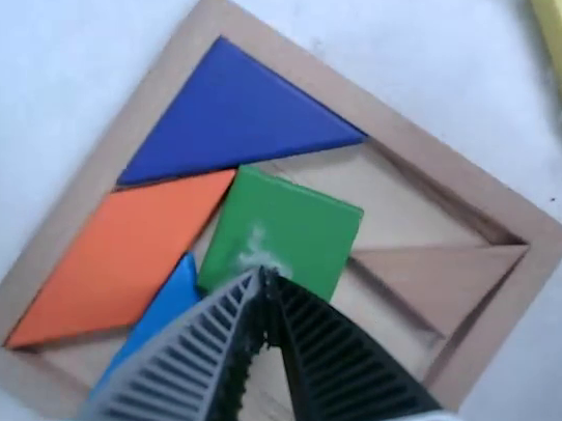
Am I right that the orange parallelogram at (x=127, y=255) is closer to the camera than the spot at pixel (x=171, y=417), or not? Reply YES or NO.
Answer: NO
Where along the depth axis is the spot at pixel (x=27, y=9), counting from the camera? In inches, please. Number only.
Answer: 4.8
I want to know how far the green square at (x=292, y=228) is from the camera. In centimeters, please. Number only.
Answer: 12.0
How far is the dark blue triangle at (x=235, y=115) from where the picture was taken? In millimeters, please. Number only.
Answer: 121
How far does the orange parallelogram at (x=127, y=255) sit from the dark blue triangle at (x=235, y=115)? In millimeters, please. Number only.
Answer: 46
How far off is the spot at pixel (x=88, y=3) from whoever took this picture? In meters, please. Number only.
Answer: 0.122
